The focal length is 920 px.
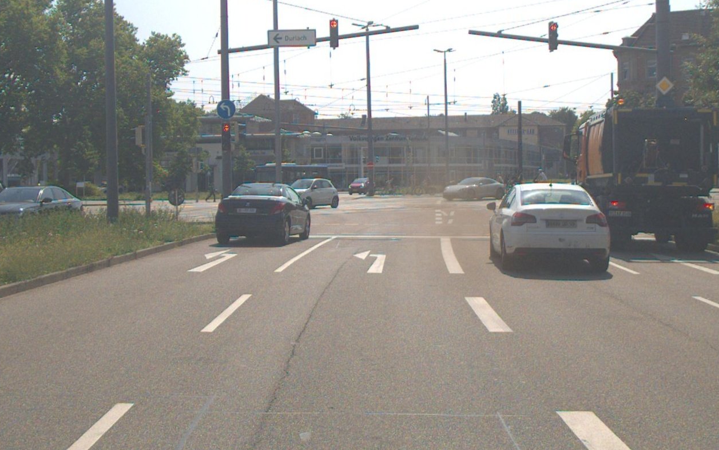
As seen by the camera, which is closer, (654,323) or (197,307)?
(654,323)

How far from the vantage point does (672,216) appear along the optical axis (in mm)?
20820

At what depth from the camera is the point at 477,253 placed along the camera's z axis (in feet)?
63.0

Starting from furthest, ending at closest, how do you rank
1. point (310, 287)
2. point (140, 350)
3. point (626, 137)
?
point (626, 137) > point (310, 287) > point (140, 350)

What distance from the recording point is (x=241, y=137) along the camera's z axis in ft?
94.2

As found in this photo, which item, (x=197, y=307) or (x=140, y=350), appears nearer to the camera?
(x=140, y=350)

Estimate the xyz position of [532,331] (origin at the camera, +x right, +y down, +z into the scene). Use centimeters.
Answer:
(178, 104, 959)

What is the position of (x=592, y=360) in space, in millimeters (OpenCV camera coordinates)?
(2019, 1115, 8099)

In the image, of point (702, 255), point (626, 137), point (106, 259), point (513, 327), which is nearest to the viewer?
point (513, 327)

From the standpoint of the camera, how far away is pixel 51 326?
9523mm

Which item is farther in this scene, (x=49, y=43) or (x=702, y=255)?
(x=49, y=43)

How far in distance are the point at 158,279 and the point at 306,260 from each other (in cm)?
413

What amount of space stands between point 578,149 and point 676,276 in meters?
10.8

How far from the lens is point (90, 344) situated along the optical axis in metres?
8.61

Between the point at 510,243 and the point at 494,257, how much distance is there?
2.77 meters

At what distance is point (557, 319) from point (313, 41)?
19472 mm

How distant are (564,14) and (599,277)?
16.3m

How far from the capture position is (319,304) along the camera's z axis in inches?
448

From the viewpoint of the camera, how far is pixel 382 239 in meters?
23.9

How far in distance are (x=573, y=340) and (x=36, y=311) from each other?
6031 millimetres

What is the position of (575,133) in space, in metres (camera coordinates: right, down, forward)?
(5.91, -2.39, 25.26)

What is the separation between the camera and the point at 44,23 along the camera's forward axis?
78.3 m

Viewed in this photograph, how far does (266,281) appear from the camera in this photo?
1371 centimetres
